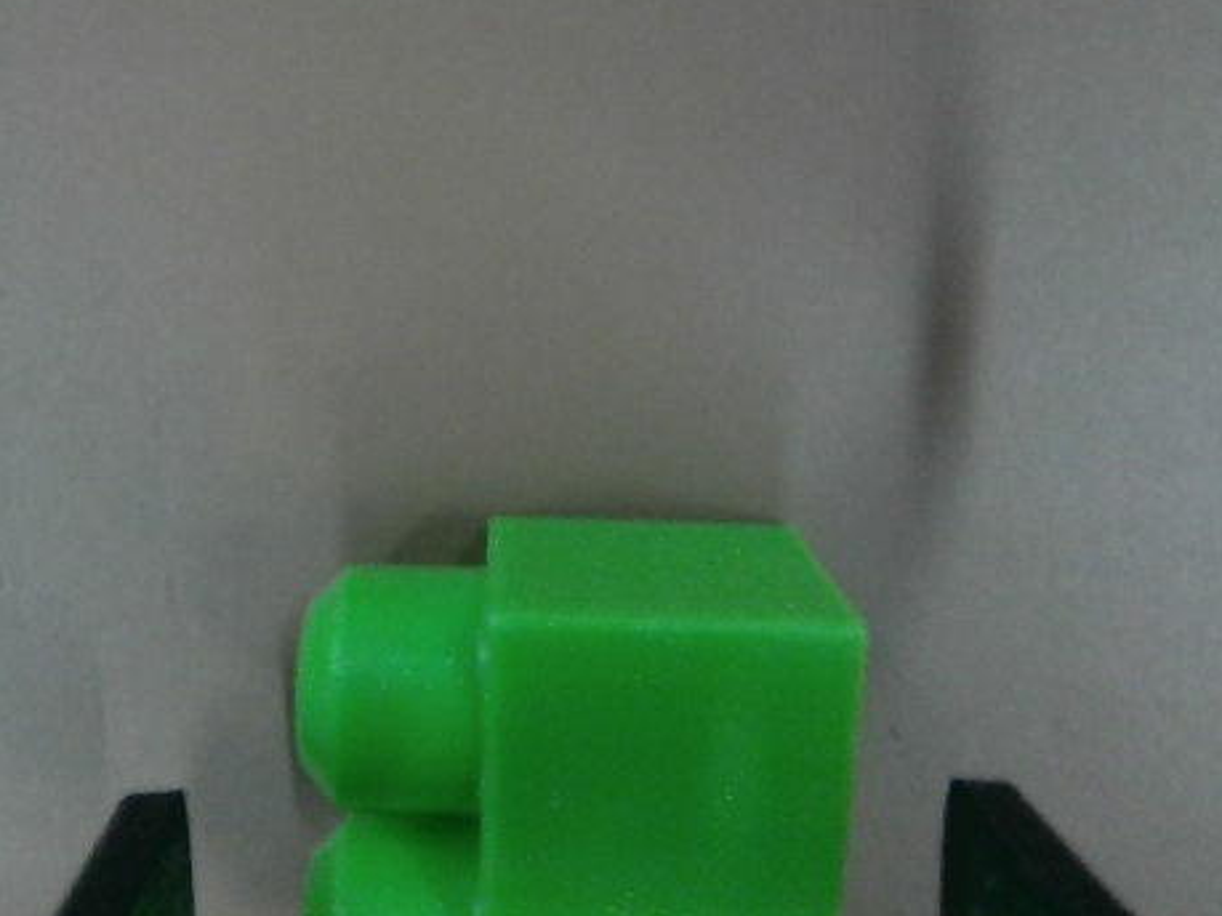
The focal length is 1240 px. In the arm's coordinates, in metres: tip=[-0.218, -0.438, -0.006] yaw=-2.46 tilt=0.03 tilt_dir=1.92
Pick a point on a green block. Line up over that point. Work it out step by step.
Green block: at (584, 741)
Going straight down, the gripper lands at: (559, 815)
Gap right in the image ≈ 0.001 m
Gap up in the image ≈ 0.026 m
Image right, in the arm's axes = (cos(yaw), sin(yaw)) = (cos(-2.46), sin(-2.46)) = (-0.777, -0.630)
Image up, in the arm's axes = (-sin(yaw), cos(yaw)) = (0.630, -0.777)
Move = gap right · image right + gap up · image up = 0.001 · (-0.777, -0.630) + 0.026 · (0.630, -0.777) = (0.016, -0.021) m
Goal = tip + move = (-0.218, -0.438) + (0.016, -0.021) = (-0.202, -0.459) m
Length of the move = √(0.016² + (-0.021)²) = 0.026 m
Lined up before the move (within 0.02 m)? 0.026 ≥ 0.02, so no
